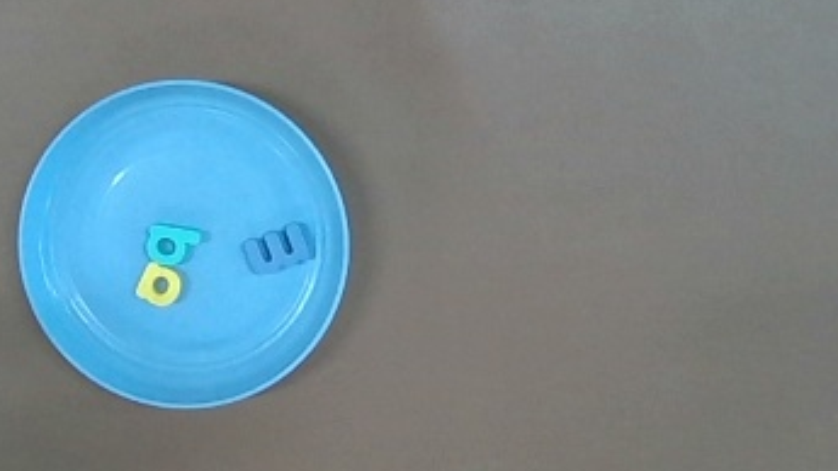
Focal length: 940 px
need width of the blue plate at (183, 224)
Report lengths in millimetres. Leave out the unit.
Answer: 196
